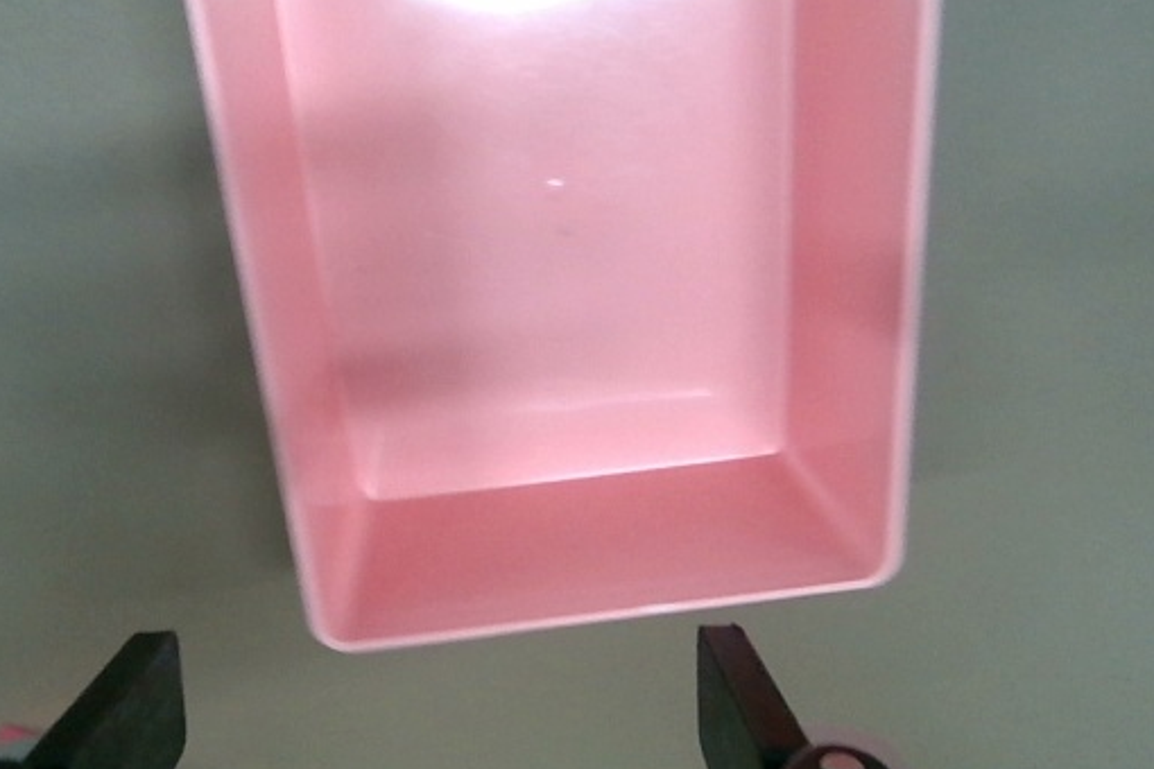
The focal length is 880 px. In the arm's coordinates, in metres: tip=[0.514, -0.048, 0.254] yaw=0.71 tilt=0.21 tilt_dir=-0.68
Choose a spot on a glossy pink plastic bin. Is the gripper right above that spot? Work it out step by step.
Glossy pink plastic bin: pixel (539, 184)
Spot straight below the gripper: (446, 275)
Gap right in the image ≈ 0.043 m
Gap up in the image ≈ 0.041 m
Image right, in the arm's axes = (cos(yaw), sin(yaw)) = (cos(0.71), sin(0.71)) = (0.758, 0.652)
Image up, in the arm's axes = (-sin(yaw), cos(yaw)) = (-0.652, 0.758)
Move = gap right × image right + gap up × image up = 0.043 × (0.758, 0.652) + 0.041 × (-0.652, 0.758) = (0.006, 0.059) m
Target = tip + move = (0.514, -0.048) + (0.006, 0.059) = (0.520, 0.011) m
Distance to move = √(0.006² + 0.059²) = 0.059 m
Lined up (within 0.02 m)? 0.059 ≥ 0.02, so no
